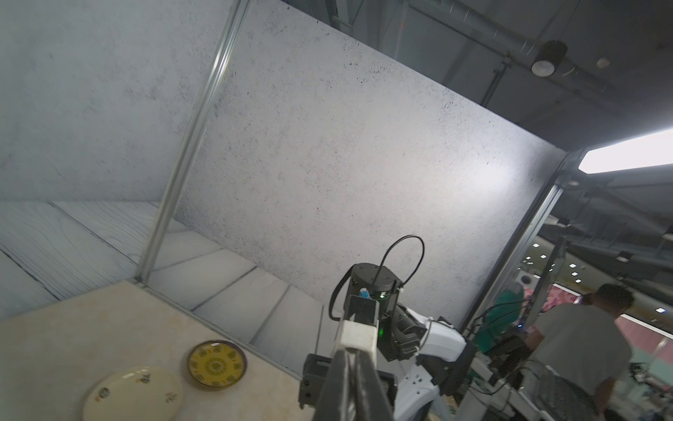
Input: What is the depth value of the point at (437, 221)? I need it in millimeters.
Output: approx. 714 mm
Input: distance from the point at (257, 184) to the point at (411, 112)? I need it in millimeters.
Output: approx. 516 mm
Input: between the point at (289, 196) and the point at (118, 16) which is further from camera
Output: the point at (289, 196)
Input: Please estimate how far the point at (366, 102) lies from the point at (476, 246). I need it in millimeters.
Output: approx. 520 mm
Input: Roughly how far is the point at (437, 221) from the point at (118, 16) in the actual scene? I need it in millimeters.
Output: approx. 854 mm
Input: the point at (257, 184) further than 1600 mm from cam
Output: no
